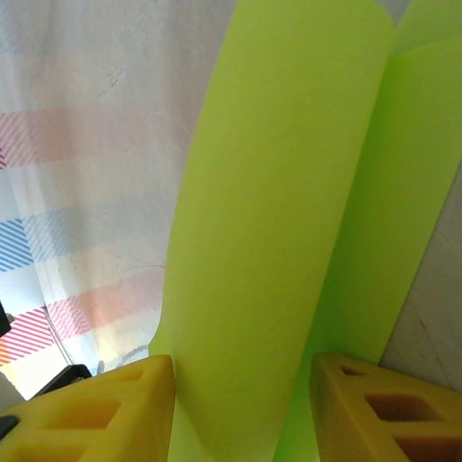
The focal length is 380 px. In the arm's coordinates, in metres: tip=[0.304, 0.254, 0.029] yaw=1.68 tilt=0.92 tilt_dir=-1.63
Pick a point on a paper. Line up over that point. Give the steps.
Paper: at (278, 241)
Where the gripper would land: (241, 374)
Error right in the image ≈ 0.011 m
Error up in the image ≈ 0.037 m
Image right, in the arm's axes = (cos(yaw), sin(yaw)) = (cos(1.68), sin(1.68)) = (-0.109, 0.994)
Image up, in the arm's axes = (-sin(yaw), cos(yaw)) = (-0.994, -0.109)
Move = error right · image right + error up · image up = 0.011 · (-0.109, 0.994) + 0.037 · (-0.994, -0.109) = (-0.038, 0.007) m
New position = tip + move = (0.304, 0.254) + (-0.038, 0.007) = (0.266, 0.261) m
Distance to move = √((-0.038)² + 0.007²) = 0.039 m
Lined up to begin with (within 0.02 m)? 0.039 ≥ 0.02, so no
